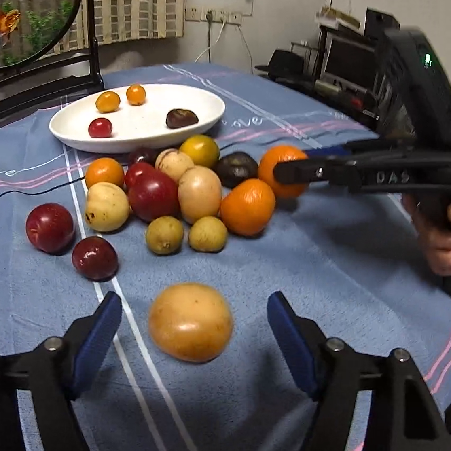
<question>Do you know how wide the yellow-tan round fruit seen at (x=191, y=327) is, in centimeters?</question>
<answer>4.4 cm wide.</answer>
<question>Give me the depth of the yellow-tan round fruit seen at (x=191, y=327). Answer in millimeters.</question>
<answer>Approximately 111 mm.</answer>
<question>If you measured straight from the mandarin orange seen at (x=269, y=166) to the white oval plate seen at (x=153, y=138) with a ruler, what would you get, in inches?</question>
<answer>That's roughly 4.8 in.</answer>
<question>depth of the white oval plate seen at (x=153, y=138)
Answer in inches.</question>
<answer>9.5 in, roughly.</answer>
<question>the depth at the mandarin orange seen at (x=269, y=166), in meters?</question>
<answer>It's 0.188 m away.</answer>
